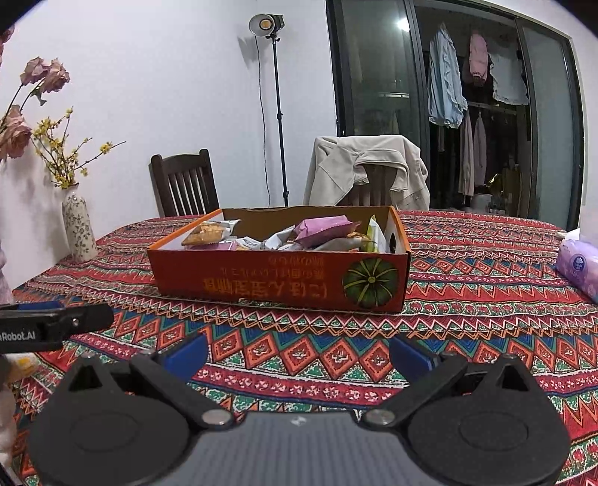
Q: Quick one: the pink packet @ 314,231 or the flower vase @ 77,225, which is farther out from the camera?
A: The flower vase sits farther back.
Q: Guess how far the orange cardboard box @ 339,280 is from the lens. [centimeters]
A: Around 28.7 cm.
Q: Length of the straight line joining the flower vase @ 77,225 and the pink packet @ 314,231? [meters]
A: Close to 0.578 m.
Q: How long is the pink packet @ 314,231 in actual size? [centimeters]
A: Roughly 7.0 cm.
